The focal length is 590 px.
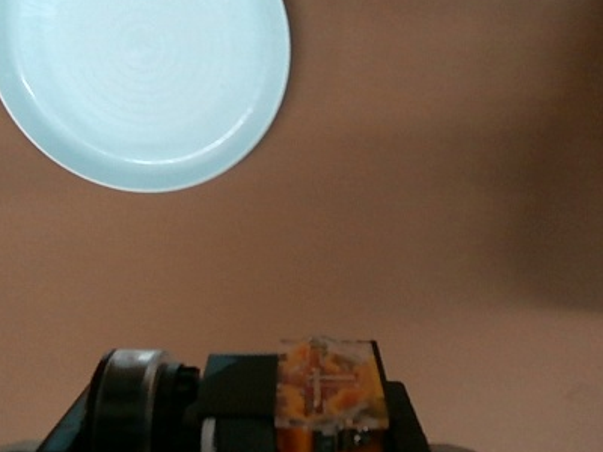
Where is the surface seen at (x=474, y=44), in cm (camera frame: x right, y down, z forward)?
(11.2, -11.8, 37.8)

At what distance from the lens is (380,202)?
0.42 meters

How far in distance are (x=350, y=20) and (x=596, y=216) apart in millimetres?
237

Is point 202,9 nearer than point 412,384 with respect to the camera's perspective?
Yes

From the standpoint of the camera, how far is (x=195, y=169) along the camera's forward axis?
0.39 m

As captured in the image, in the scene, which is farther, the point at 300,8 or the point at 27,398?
the point at 27,398

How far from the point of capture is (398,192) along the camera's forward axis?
0.42 meters

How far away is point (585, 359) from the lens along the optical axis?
1.641ft

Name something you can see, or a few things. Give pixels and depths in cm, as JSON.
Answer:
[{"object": "orange switch", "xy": [293, 439], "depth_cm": 12.0}]

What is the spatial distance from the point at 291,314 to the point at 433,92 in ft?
0.65

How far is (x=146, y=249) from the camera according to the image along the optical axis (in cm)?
42.9

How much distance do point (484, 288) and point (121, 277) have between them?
0.28 meters

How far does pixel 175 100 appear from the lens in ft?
1.23

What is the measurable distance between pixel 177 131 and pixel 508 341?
1.030 feet

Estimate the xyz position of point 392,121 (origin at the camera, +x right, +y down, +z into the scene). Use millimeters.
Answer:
(62, -72, 397)

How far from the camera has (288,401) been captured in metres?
0.13

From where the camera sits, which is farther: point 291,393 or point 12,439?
point 12,439

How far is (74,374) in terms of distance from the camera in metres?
0.47
